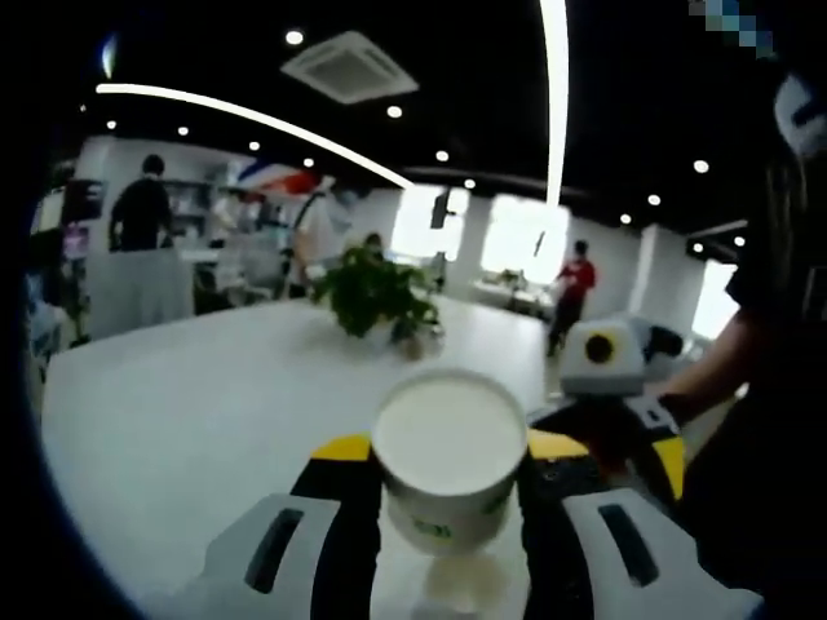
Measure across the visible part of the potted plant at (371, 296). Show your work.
Actual size ≈ 41.0 cm
Edges: (322, 278), (438, 321)
Size in the image = sqrt((438 - 322)^2 + (321 - 278)^2) = 124 px
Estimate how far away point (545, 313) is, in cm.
361.2
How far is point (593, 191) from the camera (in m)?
3.917
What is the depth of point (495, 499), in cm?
8.0
